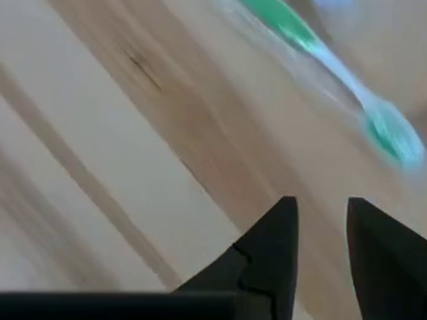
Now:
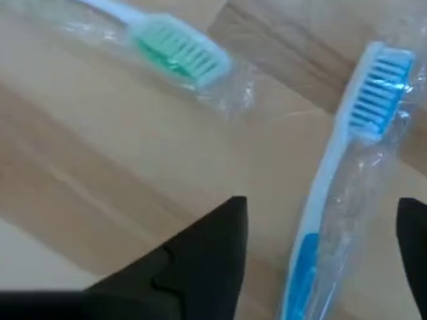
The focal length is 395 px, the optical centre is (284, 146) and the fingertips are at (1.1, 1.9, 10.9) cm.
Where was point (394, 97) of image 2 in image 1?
out of view
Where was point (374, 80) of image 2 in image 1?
out of view
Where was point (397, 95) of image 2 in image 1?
out of view
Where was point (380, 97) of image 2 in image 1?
out of view
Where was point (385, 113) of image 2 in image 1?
out of view
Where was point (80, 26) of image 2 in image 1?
[325, 92]
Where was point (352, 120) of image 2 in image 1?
out of view
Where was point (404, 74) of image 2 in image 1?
out of view
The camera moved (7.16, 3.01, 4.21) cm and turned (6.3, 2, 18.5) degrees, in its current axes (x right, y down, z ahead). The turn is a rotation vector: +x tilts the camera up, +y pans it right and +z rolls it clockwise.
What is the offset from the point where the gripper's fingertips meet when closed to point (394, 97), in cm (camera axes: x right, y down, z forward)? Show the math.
In image 1: out of view, so can't triangulate
Depth: about 12.3 cm
Right of the camera = (x - centre x) * depth / focal length = (394 - 284) * 12.3 / 395 = 3.4 cm
Down from the camera = (y - centre y) * depth / focal length = (97 - 146) * 12.3 / 395 = -1.5 cm
Offset = (right, down, depth) - fingertips = (3.4, -1.5, 12.3) - (1.1, 1.9, 10.9) = (2.3, -3.4, 1.4) cm
Would closing now pinch that exact spot? no
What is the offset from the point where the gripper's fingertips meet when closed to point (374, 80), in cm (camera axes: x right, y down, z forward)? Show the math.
In image 1: out of view, so can't triangulate
Depth: about 12.5 cm
Right of the camera = (x - centre x) * depth / focal length = (374 - 284) * 12.5 / 395 = 2.8 cm
Down from the camera = (y - centre y) * depth / focal length = (80 - 146) * 12.5 / 395 = -2.1 cm
Offset = (right, down, depth) - fingertips = (2.8, -2.1, 12.5) - (1.1, 1.9, 10.9) = (1.7, -4.0, 1.6) cm
Would closing now pinch that exact spot? no
